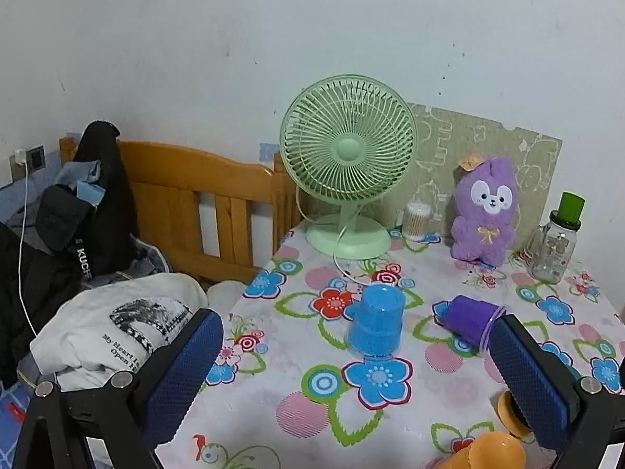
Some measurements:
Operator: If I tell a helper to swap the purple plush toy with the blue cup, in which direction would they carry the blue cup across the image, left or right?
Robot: right
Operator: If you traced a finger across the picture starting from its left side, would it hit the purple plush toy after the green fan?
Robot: yes
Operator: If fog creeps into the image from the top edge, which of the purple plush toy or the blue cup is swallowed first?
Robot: the purple plush toy
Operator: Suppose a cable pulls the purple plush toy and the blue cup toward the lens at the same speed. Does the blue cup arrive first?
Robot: yes
